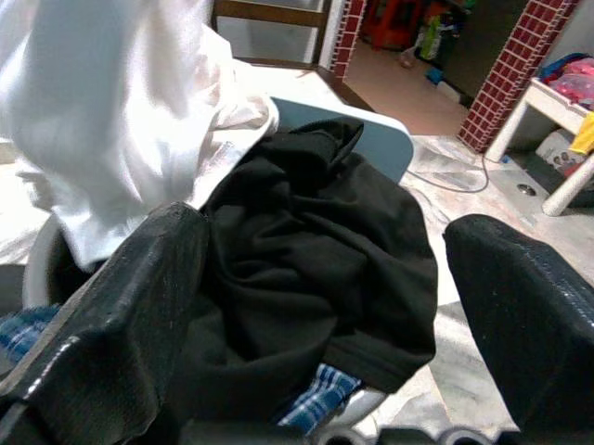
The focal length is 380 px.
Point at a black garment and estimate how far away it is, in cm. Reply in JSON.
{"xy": [320, 273], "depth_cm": 24.4}
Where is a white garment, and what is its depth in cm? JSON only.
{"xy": [118, 143], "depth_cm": 22.1}
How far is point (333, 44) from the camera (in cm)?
122.3
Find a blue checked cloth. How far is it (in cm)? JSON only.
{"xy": [330, 389], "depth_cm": 22.1}
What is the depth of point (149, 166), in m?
0.228
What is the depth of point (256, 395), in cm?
19.4
